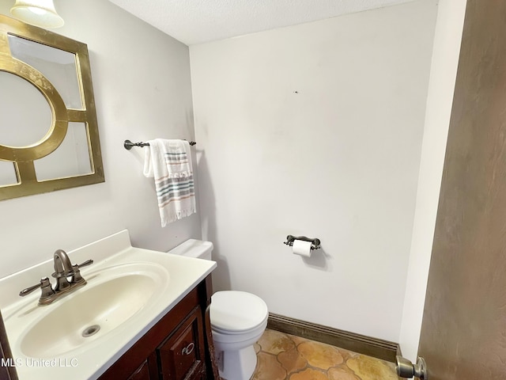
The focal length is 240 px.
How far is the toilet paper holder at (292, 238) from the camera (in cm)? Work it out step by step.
Opposite edges: (284, 241), (320, 247)
Real size ≈ 25.3 cm
Size in pixels = √((320 − 284)² + (247 − 241)²) = 36 px
Depth = focal length × real size / size in pixels = 240 × 25.3 / 36 = 168.7 cm
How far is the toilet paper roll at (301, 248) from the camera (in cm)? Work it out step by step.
Opposite edges: (292, 245), (311, 250)
Real size ≈ 13.0 cm
Size in pixels = √((311 − 292)² + (250 − 245)²) = 20 px
Depth = focal length × real size / size in pixels = 240 × 13.0 / 20 = 156.0 cm
